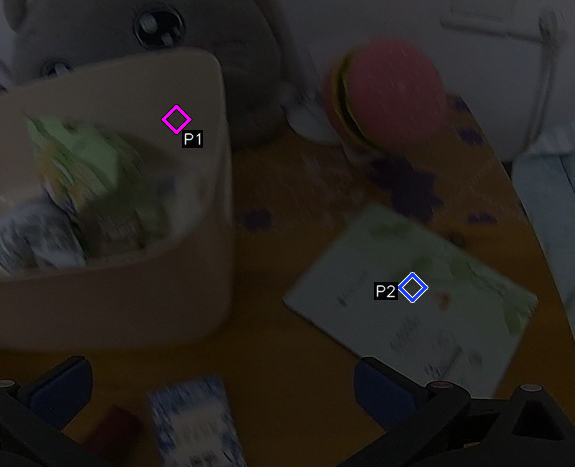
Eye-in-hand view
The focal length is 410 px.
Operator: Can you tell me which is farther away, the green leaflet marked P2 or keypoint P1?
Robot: keypoint P1
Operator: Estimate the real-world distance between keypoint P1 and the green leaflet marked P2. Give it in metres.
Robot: 0.247
